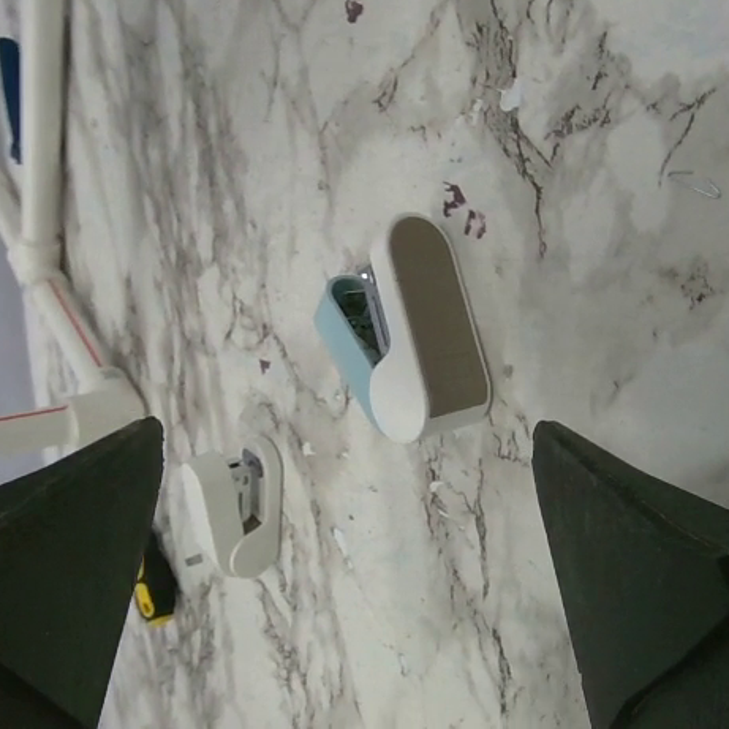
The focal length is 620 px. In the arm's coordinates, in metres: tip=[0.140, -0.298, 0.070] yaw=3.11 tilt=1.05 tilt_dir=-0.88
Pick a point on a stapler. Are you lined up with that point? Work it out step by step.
Stapler: at (392, 321)
Spot straight below the gripper: (457, 408)
Error right in the picture ≈ -0.018 m
Error up in the picture ≈ 0.023 m
Picture right, in the arm's axes = (cos(yaw), sin(yaw)) = (cos(3.11), sin(3.11)) = (-1.000, 0.032)
Picture up, in the arm's axes = (-sin(yaw), cos(yaw)) = (-0.032, -1.000)
Move = error right * picture right + error up * picture up = -0.018 * (-1.000, 0.032) + 0.023 * (-0.032, -1.000) = (0.017, -0.024) m
New position = tip + move = (0.140, -0.298) + (0.017, -0.024) = (0.157, -0.322) m
Distance to move = sqrt(0.017^2 + (-0.024)^2) = 0.029 m
Lined up (within 0.02 m)? 0.029 >= 0.02, so no
